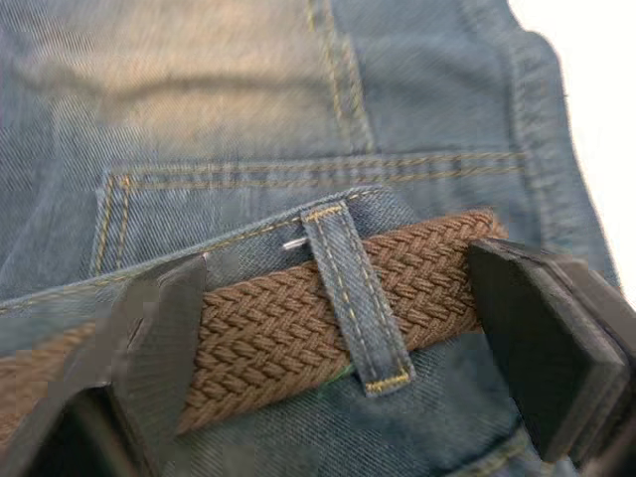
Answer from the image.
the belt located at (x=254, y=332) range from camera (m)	0.094
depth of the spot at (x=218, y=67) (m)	0.137
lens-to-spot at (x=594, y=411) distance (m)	0.061
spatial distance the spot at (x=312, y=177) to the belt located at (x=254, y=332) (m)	0.055
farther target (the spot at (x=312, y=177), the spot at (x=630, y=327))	spot at (x=312, y=177)
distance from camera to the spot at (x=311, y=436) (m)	0.095
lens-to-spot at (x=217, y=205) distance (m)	0.121
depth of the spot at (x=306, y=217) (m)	0.108
